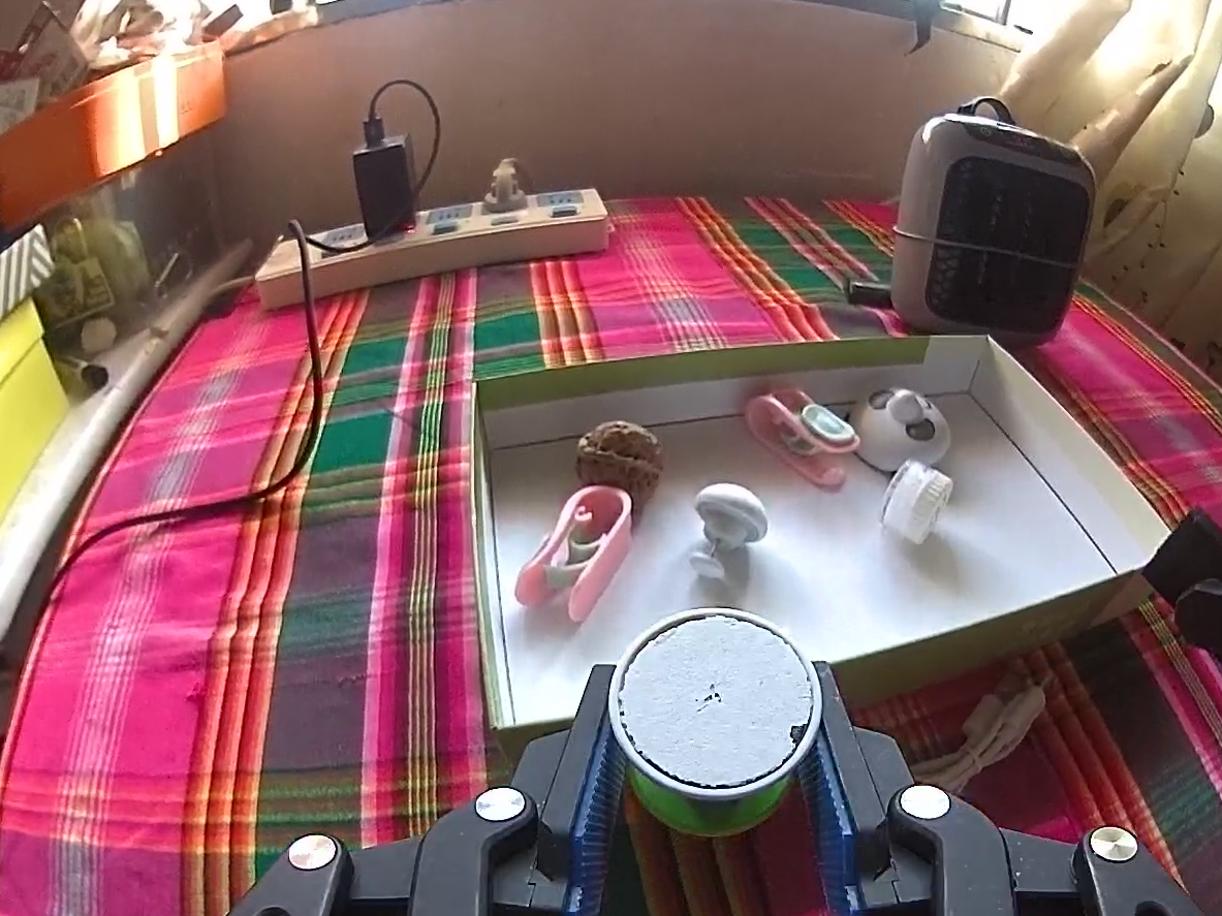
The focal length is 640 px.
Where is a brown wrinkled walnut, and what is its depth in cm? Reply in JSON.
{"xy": [618, 453], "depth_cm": 21.6}
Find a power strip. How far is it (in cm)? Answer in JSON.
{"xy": [561, 220], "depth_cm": 38.4}
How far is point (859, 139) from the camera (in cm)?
54.2
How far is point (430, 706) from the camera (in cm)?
17.2
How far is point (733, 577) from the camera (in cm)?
21.3
